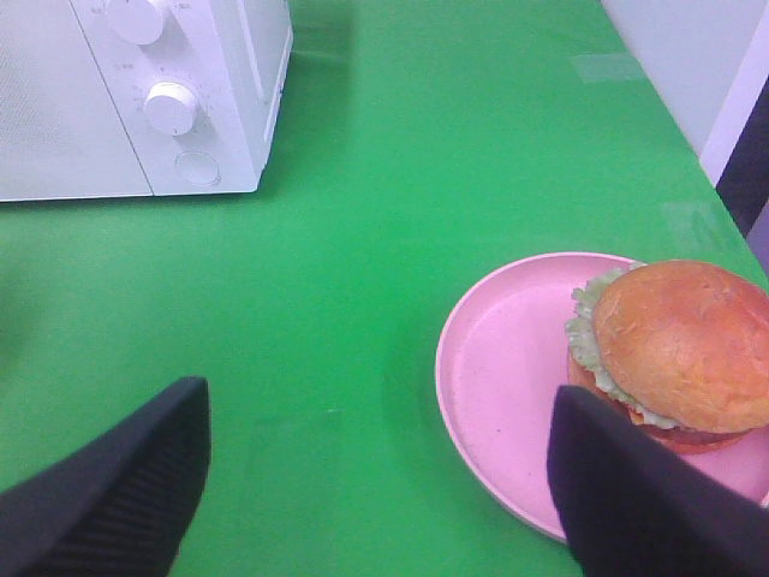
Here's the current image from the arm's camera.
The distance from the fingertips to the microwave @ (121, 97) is 0.415 m.
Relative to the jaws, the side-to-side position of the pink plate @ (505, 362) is 0.082 m to the right.
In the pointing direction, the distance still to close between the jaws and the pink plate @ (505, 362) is 0.238 m.
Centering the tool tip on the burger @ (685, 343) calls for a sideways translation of 0.145 m to the right.
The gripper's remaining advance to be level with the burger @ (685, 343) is 0.150 m.
